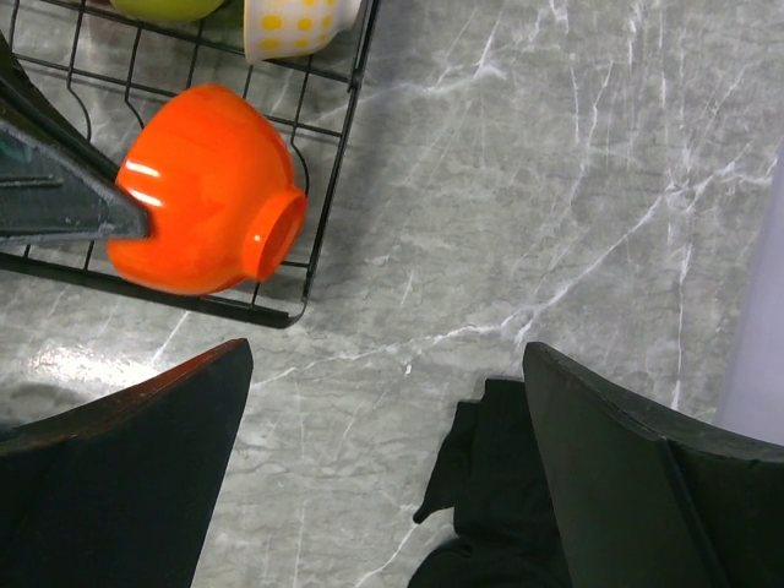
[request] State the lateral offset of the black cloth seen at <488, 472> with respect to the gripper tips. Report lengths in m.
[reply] right 0.066 metres
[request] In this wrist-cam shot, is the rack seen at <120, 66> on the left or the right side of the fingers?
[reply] left
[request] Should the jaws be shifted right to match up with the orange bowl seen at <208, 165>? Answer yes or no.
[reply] no
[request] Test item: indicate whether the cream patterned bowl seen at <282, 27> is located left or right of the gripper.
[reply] left
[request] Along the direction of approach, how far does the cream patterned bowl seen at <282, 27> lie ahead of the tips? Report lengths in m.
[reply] 0.180 metres
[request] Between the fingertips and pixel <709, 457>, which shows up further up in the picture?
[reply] the fingertips
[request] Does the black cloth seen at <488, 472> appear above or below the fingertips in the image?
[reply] below
